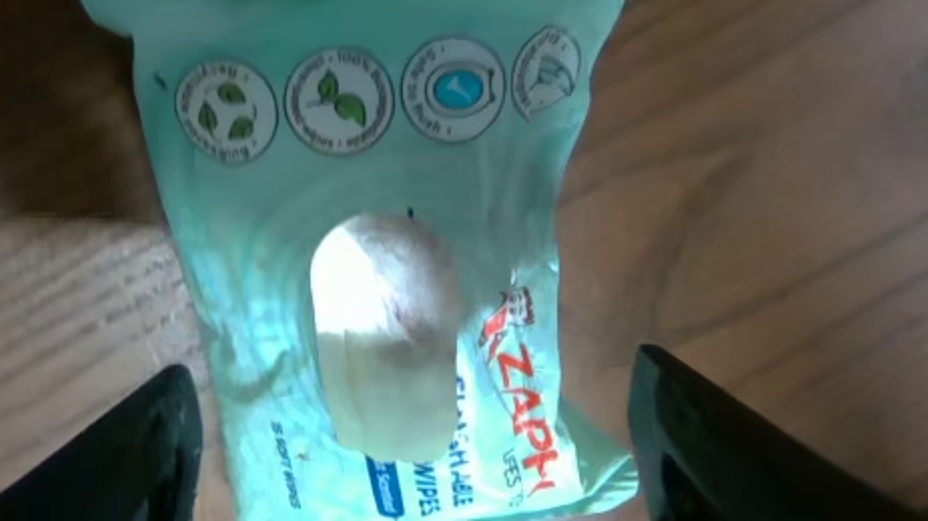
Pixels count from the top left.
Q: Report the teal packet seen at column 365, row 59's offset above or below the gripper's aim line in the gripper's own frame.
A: up by 4.9 cm
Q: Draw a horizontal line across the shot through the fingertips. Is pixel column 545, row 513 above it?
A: no
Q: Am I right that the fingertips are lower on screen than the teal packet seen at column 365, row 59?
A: yes
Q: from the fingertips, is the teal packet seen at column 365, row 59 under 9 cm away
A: yes
